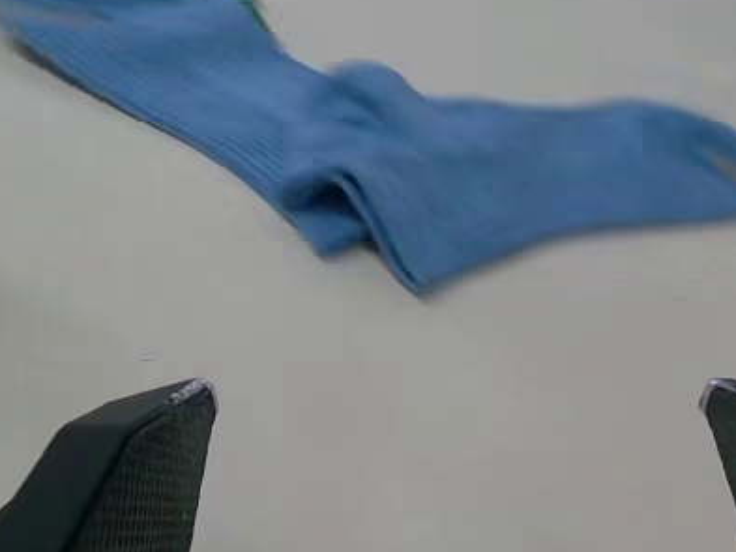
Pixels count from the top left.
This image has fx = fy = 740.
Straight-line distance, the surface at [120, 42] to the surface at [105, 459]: 25.9 centimetres.
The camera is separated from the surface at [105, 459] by 7.1 centimetres.
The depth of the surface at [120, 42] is 29.5 centimetres.
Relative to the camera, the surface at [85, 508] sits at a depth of 6.5 centimetres.
